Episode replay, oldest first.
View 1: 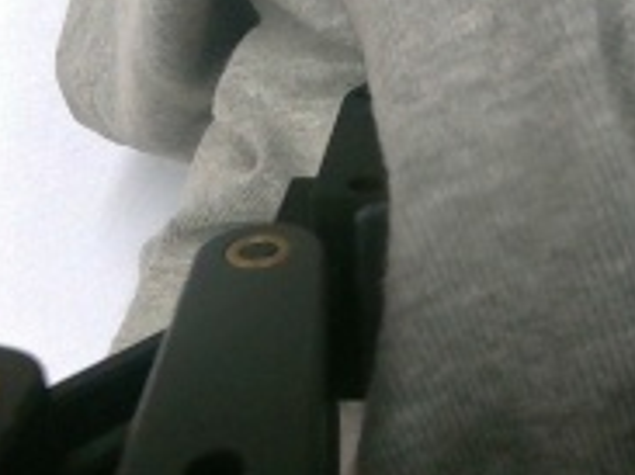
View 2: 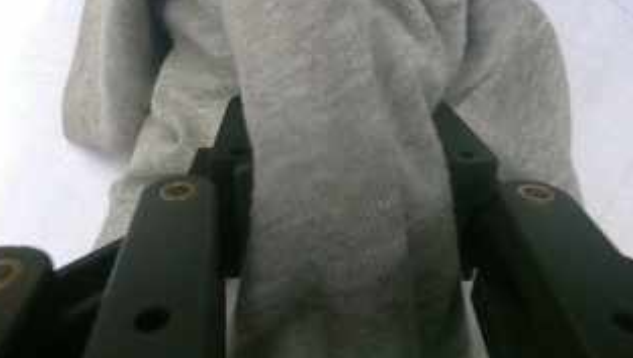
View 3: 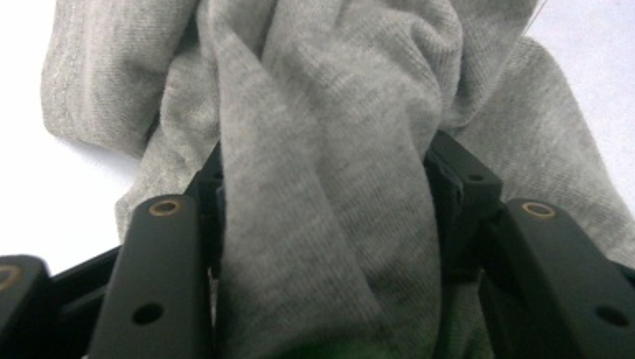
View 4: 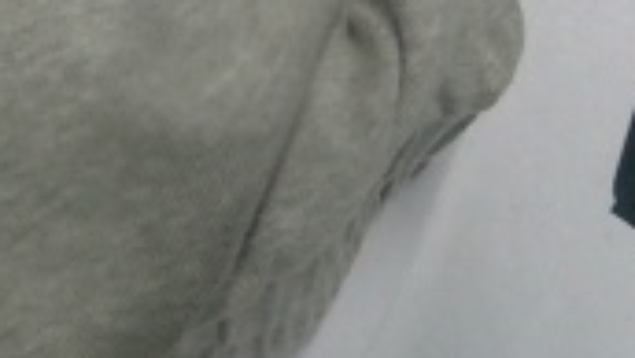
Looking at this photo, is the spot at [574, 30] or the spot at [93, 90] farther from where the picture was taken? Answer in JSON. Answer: {"estimate": "spot at [574, 30]"}
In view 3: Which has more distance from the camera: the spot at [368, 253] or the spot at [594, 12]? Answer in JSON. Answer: {"estimate": "spot at [594, 12]"}
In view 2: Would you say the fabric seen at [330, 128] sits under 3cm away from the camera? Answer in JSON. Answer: {"estimate": false}
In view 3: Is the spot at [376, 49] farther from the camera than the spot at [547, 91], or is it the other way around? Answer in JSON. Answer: {"estimate": "spot at [547, 91]"}
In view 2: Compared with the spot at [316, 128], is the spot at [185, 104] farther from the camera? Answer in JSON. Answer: {"estimate": true}
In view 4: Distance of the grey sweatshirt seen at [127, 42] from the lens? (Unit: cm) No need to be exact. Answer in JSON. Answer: {"estimate_cm": 10}
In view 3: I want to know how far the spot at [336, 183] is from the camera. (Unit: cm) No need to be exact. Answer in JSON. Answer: {"estimate_cm": 8}
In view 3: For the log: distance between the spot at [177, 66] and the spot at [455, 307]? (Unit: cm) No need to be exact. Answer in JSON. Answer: {"estimate_cm": 10}
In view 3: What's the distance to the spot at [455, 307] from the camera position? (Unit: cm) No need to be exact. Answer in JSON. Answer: {"estimate_cm": 9}
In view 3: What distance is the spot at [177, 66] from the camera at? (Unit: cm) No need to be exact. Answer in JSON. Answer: {"estimate_cm": 10}
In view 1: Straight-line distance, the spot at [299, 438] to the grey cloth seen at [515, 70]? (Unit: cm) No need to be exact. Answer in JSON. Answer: {"estimate_cm": 4}
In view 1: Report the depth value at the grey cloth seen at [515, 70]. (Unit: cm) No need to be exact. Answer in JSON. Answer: {"estimate_cm": 7}
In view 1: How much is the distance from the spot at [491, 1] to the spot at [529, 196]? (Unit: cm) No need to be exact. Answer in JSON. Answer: {"estimate_cm": 2}
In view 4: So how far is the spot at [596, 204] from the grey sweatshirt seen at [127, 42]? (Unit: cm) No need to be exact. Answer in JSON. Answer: {"estimate_cm": 16}
